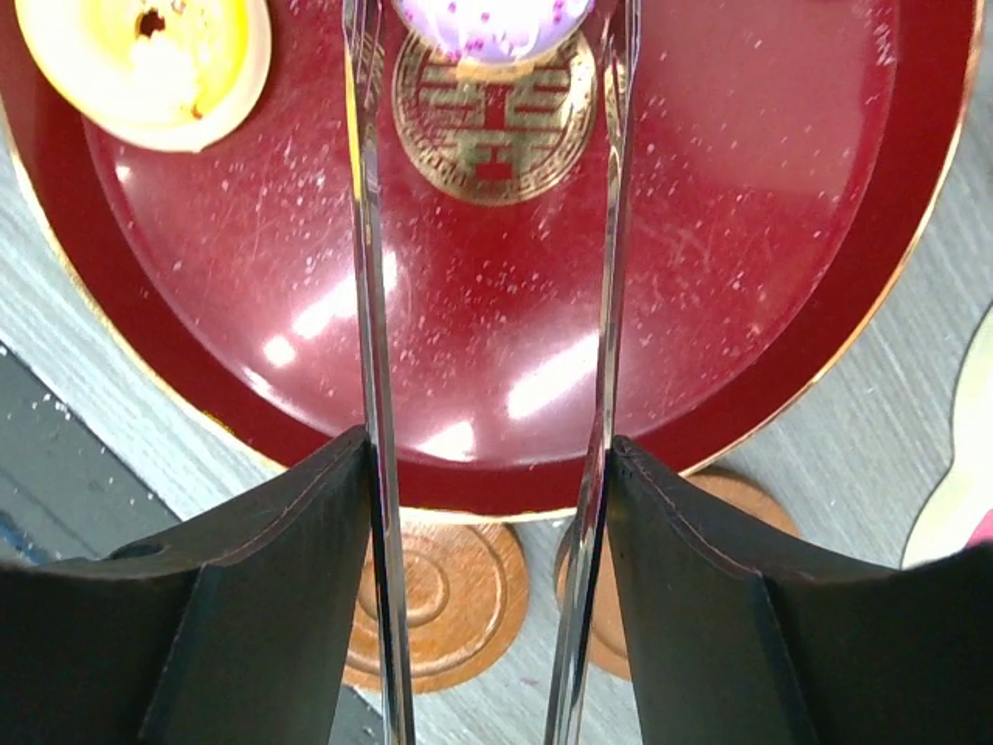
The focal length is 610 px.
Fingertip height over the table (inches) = 3.7
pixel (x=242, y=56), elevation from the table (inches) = 1.1
